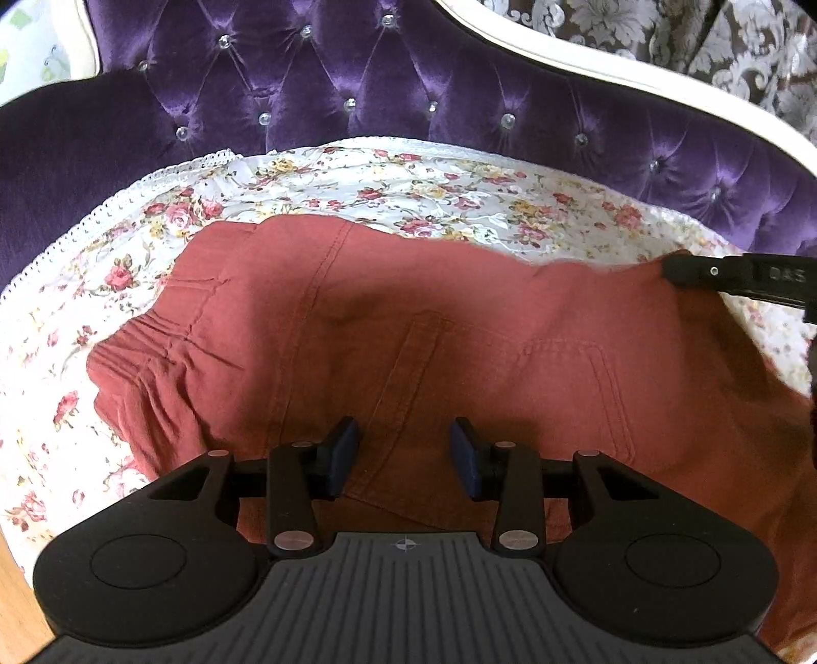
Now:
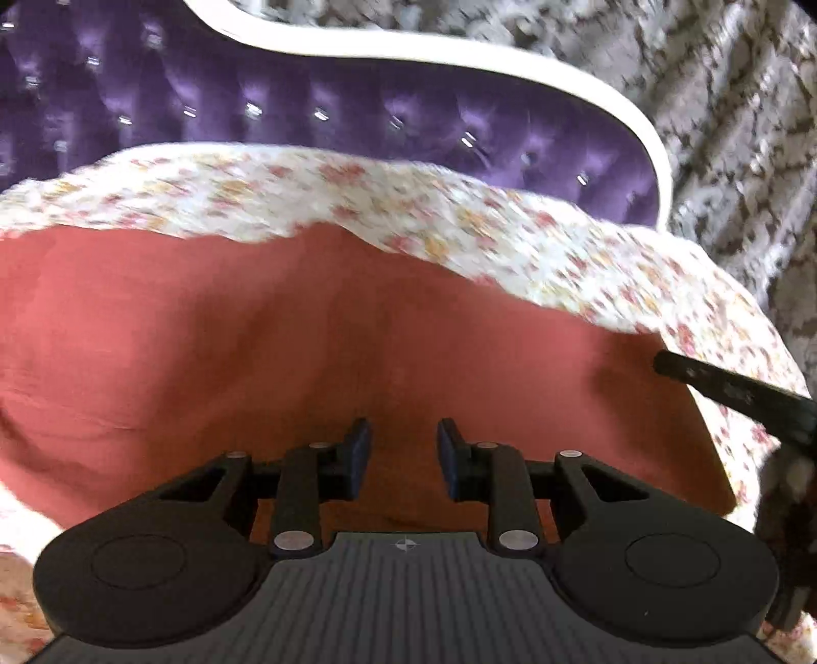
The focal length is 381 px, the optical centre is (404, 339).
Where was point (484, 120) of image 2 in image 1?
[733, 177]
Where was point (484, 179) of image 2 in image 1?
[727, 237]
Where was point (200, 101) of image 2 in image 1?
[447, 97]
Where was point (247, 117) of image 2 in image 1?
[500, 125]
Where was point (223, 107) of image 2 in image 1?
[477, 110]
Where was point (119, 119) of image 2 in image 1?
[347, 101]
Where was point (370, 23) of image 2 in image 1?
[626, 51]
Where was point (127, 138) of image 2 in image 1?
[355, 124]
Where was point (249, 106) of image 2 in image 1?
[503, 112]
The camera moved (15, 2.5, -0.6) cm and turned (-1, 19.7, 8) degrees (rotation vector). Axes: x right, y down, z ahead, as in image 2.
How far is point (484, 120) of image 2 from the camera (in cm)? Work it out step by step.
In image 1: (733, 177)
Lens distortion: too large to triangulate
Depth by eye ≈ 42.2 cm
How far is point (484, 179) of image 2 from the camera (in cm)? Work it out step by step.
In image 1: (727, 237)
Lens distortion: too large to triangulate
Depth by eye ≈ 46.6 cm
